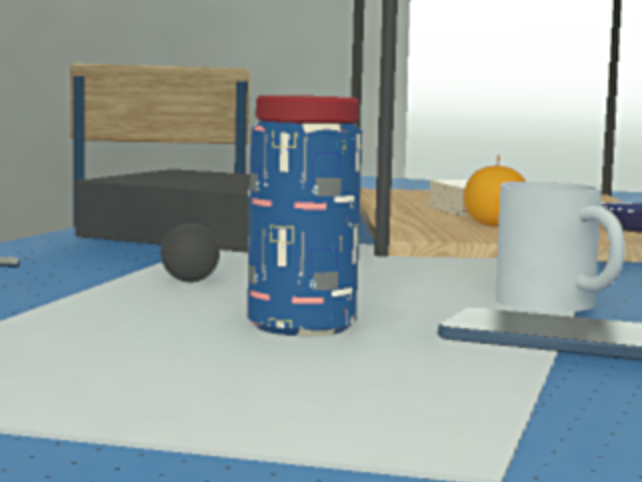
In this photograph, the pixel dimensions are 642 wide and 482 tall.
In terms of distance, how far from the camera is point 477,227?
1228 millimetres

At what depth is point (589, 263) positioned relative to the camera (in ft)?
2.893

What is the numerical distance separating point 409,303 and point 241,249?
0.827ft

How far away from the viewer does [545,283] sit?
87.4cm

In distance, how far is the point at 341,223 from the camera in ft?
2.519

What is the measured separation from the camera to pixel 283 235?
30.04 inches

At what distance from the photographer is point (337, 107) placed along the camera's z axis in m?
0.759

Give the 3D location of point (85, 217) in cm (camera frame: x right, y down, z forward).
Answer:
(-21.0, -2.1, 116.9)

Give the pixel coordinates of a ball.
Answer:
[191, 253]

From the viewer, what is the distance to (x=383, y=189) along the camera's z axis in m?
1.097

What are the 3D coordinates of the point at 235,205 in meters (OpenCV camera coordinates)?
(-0.072, -0.030, 1.106)

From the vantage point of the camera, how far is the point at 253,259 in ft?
2.563

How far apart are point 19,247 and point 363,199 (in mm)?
453

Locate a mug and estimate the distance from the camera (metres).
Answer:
(555, 247), 0.870 metres
